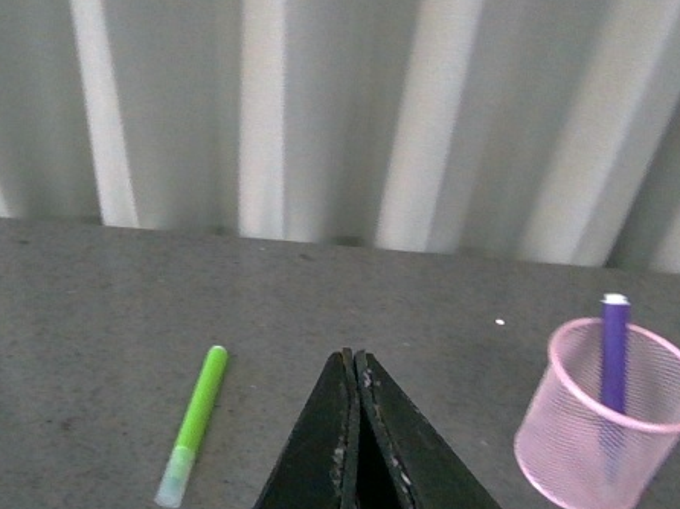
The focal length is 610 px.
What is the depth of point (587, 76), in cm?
53.9
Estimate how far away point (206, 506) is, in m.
0.379
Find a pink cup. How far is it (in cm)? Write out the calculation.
Pixel: (587, 456)
Opposite edges: (537, 487), (661, 339)
Apparent span = sqrt((661 - 537)^2 + (487 - 339)^2) = 193 px
Physical span: about 12.5 cm
Distance = focal length * physical span / apparent span = 610 * 12.5 / 193 = 39.5 cm
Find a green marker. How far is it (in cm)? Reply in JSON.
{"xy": [205, 392], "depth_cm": 44.4}
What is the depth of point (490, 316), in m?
0.554
